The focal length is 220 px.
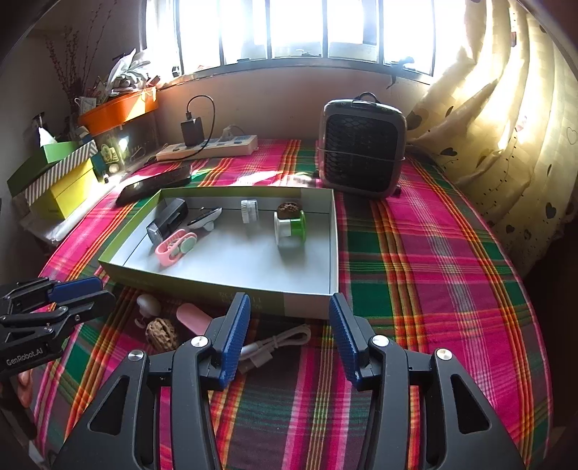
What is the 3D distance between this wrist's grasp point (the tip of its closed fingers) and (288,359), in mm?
53

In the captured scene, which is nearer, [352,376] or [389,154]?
[352,376]

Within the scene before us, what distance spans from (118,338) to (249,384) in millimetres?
134

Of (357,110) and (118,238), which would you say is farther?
(357,110)

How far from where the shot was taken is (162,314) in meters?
0.175

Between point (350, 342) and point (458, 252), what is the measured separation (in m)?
0.235

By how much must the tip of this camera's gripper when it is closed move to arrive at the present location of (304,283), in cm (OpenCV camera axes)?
(1.4, 0.0, 6.8)

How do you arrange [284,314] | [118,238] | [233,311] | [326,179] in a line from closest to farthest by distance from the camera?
1. [233,311]
2. [284,314]
3. [118,238]
4. [326,179]

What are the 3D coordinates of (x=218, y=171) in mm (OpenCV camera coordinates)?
(-128, -131, 383)

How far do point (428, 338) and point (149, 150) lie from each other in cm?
78.7

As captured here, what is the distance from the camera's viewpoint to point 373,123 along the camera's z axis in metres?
0.230

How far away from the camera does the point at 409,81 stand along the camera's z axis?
37.1 cm

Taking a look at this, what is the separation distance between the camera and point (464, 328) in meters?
0.146

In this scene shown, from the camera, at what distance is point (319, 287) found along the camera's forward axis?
19.2cm

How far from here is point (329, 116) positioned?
24.8 cm

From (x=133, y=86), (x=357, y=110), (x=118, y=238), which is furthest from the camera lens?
(x=133, y=86)

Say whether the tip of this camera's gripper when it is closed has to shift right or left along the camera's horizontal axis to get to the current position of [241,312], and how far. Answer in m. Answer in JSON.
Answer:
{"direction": "left", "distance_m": 0.023}

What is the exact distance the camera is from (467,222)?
261 mm

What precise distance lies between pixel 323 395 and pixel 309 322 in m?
0.061

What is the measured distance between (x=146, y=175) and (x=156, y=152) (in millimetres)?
214

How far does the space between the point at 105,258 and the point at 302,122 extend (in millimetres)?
522

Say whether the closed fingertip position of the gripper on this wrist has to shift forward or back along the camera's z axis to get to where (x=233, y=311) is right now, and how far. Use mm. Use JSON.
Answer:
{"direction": "back", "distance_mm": 31}

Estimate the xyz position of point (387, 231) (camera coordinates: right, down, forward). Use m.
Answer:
(0.118, -0.013, 0.246)

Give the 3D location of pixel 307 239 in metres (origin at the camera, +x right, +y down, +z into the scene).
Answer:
(0.022, -0.004, 0.239)

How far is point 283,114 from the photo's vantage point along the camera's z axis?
510 mm

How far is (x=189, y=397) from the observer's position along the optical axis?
0.160ft

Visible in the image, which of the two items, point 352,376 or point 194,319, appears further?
point 194,319
